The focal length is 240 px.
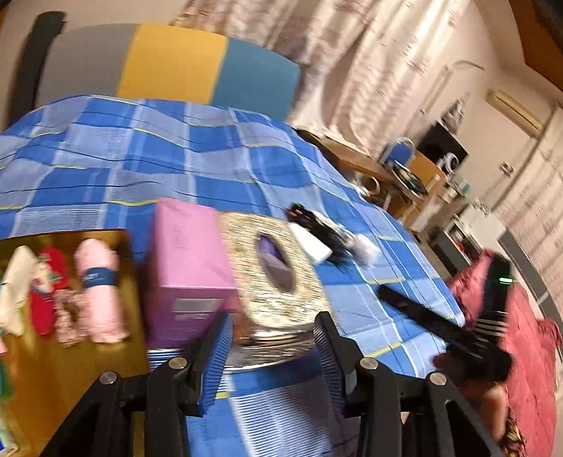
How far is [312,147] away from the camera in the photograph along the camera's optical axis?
924mm

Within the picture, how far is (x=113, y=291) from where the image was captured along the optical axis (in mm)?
203

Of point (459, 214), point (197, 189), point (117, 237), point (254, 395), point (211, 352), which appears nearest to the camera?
point (211, 352)

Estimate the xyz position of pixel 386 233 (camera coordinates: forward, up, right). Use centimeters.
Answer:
(73.1, -0.9, 33.9)

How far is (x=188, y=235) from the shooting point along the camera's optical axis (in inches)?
7.45

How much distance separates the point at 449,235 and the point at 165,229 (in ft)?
9.56

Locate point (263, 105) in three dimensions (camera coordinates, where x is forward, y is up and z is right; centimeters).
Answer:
(97.5, 55.2, -7.6)

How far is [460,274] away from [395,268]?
88.9 centimetres

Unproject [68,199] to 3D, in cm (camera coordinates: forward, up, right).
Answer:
(29.4, 6.2, -36.3)

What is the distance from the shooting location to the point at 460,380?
148mm

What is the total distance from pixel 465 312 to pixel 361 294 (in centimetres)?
73.3

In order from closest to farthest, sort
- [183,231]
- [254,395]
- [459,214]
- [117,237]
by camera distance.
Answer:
1. [183,231]
2. [254,395]
3. [117,237]
4. [459,214]

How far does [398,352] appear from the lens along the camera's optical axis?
0.36 meters

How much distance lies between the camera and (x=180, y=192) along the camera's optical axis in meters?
0.43

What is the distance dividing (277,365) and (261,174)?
0.50 meters

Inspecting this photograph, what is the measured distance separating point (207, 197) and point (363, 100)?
50.04 inches

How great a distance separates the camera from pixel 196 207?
0.22m

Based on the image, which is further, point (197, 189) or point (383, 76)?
point (383, 76)

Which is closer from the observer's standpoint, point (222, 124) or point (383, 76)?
point (222, 124)

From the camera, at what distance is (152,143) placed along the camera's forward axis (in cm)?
52.8

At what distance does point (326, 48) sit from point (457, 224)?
234.8 cm

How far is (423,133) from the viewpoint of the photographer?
1984 mm
